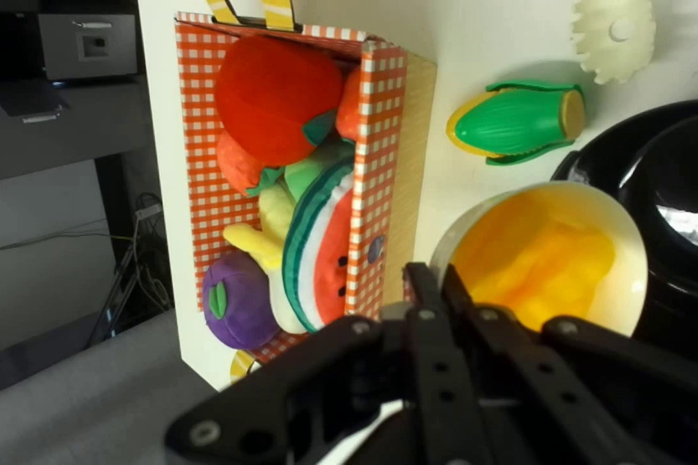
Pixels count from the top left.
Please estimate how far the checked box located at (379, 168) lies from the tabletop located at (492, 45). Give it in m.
0.103 m
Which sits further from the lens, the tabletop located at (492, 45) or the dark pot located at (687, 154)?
the tabletop
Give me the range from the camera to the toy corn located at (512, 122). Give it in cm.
25.9 cm
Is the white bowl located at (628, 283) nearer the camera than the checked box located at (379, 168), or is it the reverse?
the white bowl
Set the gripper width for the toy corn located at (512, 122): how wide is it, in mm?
46 mm
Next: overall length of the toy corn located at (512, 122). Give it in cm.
7.6 cm
